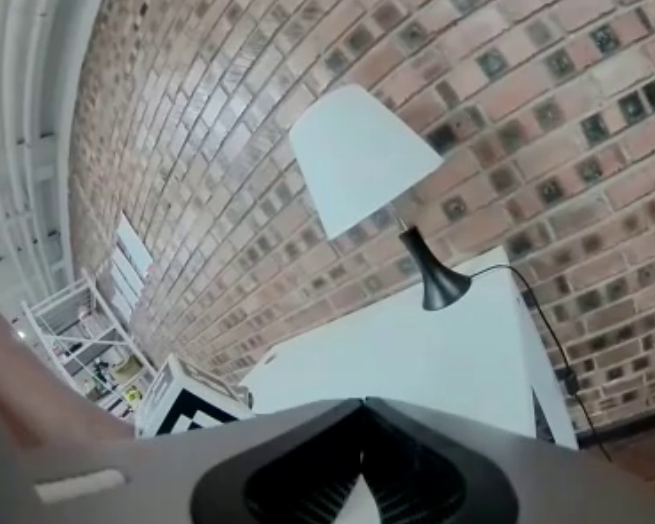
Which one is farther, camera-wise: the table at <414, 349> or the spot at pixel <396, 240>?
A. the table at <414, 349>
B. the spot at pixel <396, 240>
B
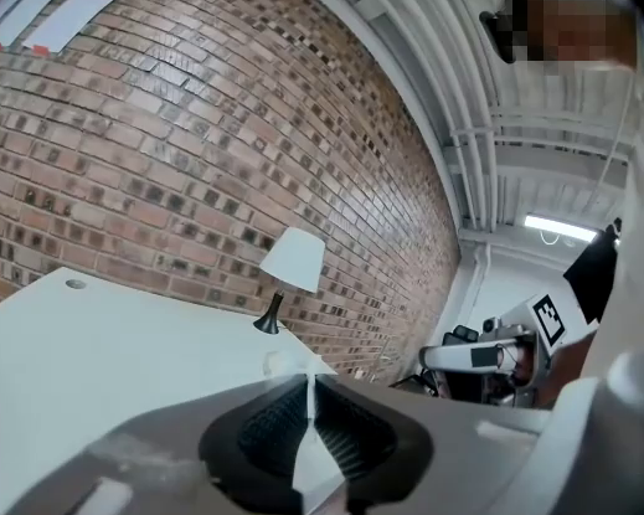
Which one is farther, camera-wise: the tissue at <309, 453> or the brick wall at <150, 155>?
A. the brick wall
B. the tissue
A
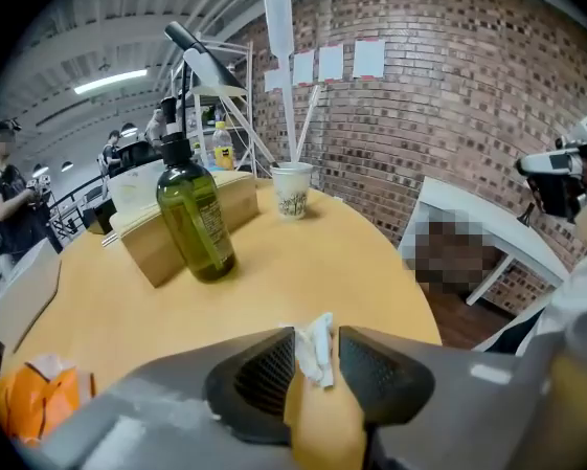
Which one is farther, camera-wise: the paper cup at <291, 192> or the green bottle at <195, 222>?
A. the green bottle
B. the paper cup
B
